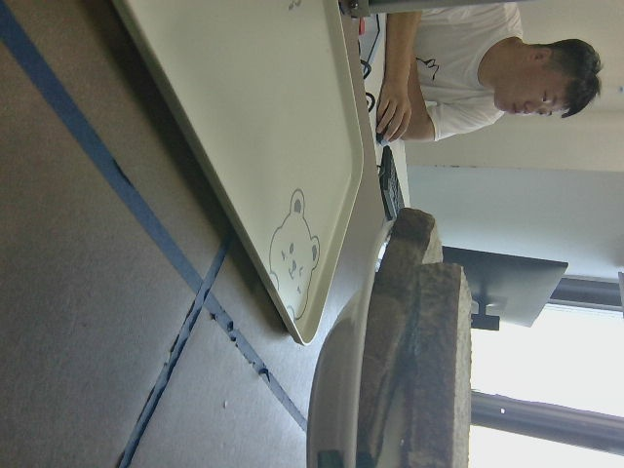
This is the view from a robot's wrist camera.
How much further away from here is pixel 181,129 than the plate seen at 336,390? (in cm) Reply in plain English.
Measured from the camera, pixel 181,129 sits behind the plate seen at 336,390 by 9.5 cm.
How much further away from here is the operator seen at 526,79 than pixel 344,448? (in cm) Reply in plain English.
Measured from the camera, the operator seen at 526,79 sits behind pixel 344,448 by 110.9 cm.
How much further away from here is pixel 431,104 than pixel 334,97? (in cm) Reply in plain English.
Measured from the camera, pixel 431,104 sits behind pixel 334,97 by 97.3 cm.
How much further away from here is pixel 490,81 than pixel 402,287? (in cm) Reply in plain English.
Measured from the camera, pixel 490,81 sits behind pixel 402,287 by 116.7 cm.
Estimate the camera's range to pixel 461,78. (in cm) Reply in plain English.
The camera's distance to pixel 461,78 comes out to 138.9 cm.
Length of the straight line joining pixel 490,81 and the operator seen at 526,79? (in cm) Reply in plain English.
Straight-line distance, pixel 490,81 to the operator seen at 526,79: 11.5 cm.
